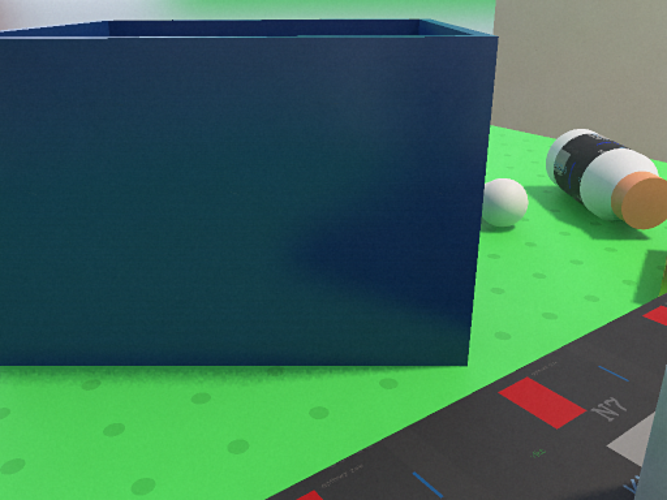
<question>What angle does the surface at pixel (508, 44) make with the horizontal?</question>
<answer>90 degrees</answer>
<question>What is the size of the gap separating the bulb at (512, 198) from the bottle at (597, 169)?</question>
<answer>3.6 cm</answer>
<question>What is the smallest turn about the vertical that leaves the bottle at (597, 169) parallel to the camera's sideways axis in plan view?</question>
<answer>88 degrees</answer>
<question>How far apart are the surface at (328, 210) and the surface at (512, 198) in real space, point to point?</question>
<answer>17.6 cm</answer>
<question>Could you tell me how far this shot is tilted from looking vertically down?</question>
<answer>67 degrees</answer>
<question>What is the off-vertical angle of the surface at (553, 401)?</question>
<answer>90 degrees</answer>
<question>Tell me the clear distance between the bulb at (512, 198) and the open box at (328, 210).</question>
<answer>2.2 cm</answer>
